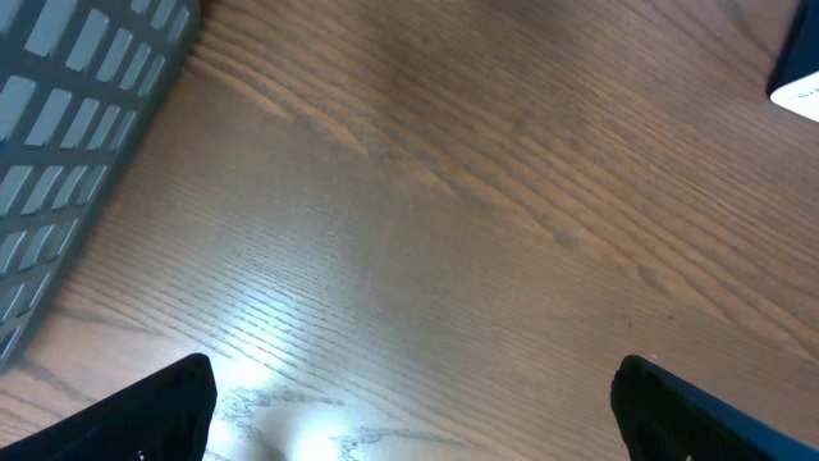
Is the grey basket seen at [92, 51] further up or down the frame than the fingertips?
Up.

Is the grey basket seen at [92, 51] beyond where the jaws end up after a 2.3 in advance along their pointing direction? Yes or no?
Yes.

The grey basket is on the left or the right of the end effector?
Left.

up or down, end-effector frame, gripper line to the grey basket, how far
2.5 in up.

